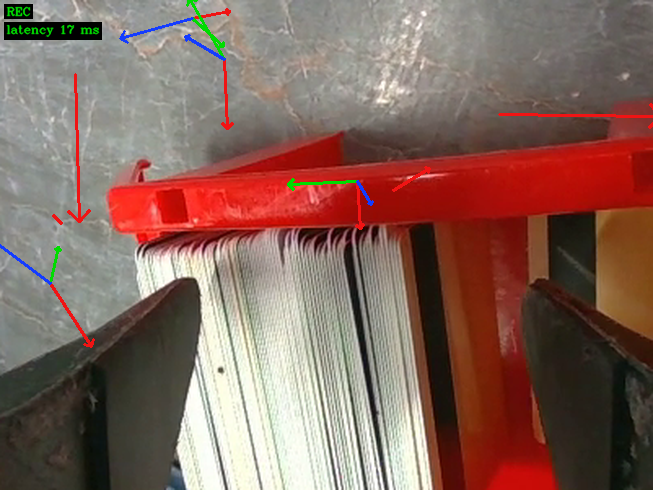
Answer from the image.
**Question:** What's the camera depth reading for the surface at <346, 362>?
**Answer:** 15.1 cm

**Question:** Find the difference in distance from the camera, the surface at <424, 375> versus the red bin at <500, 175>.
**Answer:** 4.6 cm

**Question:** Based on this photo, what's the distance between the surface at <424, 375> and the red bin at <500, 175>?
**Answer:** 6.2 cm

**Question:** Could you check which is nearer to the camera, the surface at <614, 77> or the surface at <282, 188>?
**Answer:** the surface at <282, 188>

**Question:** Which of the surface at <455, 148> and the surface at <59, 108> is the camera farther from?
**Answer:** the surface at <59, 108>

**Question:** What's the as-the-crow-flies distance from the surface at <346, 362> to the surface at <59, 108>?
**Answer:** 15.7 cm

